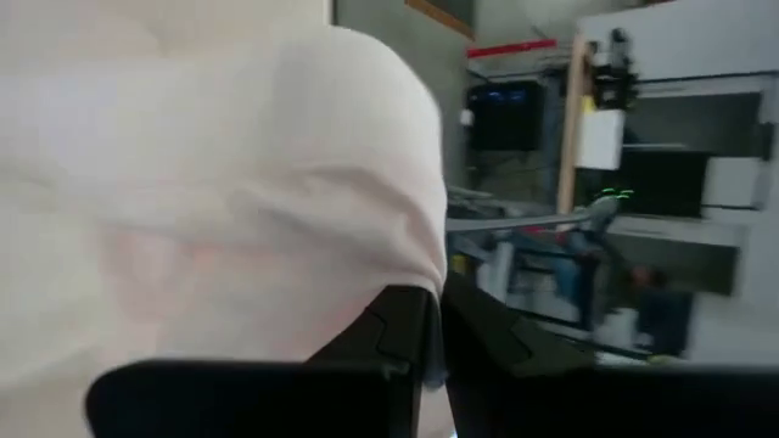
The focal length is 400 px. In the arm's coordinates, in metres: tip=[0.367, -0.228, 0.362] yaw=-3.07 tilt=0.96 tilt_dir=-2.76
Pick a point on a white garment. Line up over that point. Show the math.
White garment: pixel (408, 263)
Going straight down, the gripper lands at: (63, 217)
Error right in the picture: about -0.009 m (measured in the arm's xy plane; from this camera angle, the point appears right of the landing spot)
Error up in the picture: about 0.009 m (measured in the arm's xy plane; from this camera angle, the point appears below the landing spot)
Picture right, in the arm's axes = (cos(yaw), sin(yaw)) = (cos(-3.07), sin(-3.07)) = (-0.997, -0.072)
Picture up, in the arm's axes = (-sin(yaw), cos(yaw)) = (0.072, -0.997)
Move = error right * picture right + error up * picture up = -0.009 * (-0.997, -0.072) + 0.009 * (0.072, -0.997) = (0.010, -0.008) m
Goal = tip + move = (0.367, -0.228) + (0.010, -0.008) = (0.377, -0.236) m
Length of the move = sqrt(0.010^2 + (-0.008)^2) = 0.013 m
Lined up already (within 0.02 m)? 0.013 < 0.02, so yes
